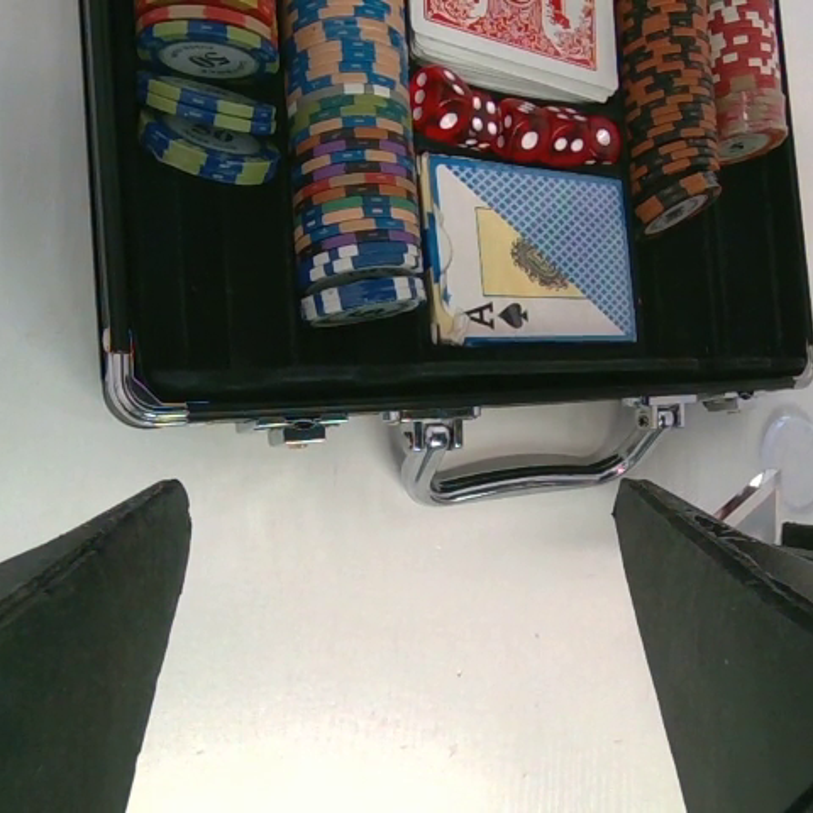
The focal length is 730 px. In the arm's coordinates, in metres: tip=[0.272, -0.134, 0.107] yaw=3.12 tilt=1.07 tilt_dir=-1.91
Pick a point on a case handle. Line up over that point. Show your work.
Case handle: pixel (519, 475)
Going straight down, the gripper lands at: (253, 492)
Offset right in the picture ≈ 0.102 m
Offset up in the picture ≈ 0.005 m
Picture right, in the arm's axes = (cos(yaw), sin(yaw)) = (cos(3.12), sin(3.12)) = (-1.000, 0.022)
Picture up, in the arm's axes = (-sin(yaw), cos(yaw)) = (-0.022, -1.000)
Move = offset right * picture right + offset up * picture up = 0.102 * (-1.000, 0.022) + 0.005 * (-0.022, -1.000) = (-0.102, -0.003) m
New position = tip + move = (0.272, -0.134) + (-0.102, -0.003) = (0.170, -0.137) m
Length of the move = sqrt((-0.102)^2 + (-0.003)^2) = 0.102 m
Already lined up (within 0.02 m)? 0.102 >= 0.02, so no
